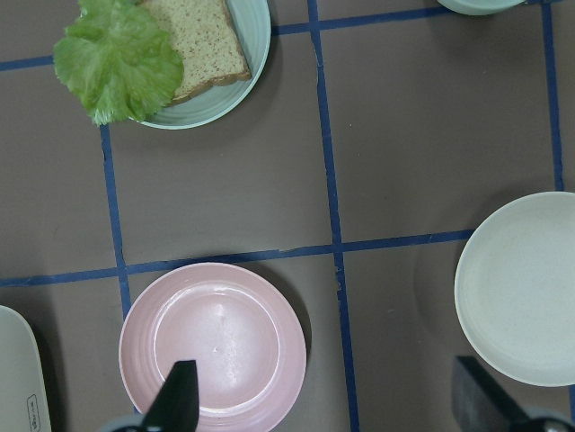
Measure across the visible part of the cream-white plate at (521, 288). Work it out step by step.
True size ≈ 18.8 cm
Edges: (514, 201), (514, 379)
Apparent size = 379 - 201 = 178 px
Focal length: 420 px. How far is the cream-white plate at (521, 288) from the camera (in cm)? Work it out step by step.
Depth = focal length · true size / apparent size = 420 · 18.8 / 178 = 44.4 cm
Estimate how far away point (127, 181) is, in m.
0.47
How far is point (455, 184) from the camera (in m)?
0.45
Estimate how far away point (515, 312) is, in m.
0.45
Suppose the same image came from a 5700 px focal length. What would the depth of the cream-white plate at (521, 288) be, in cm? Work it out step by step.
Depth = focal length · true size / apparent size = 5700 · 18.8 / 178 = 602.0 cm
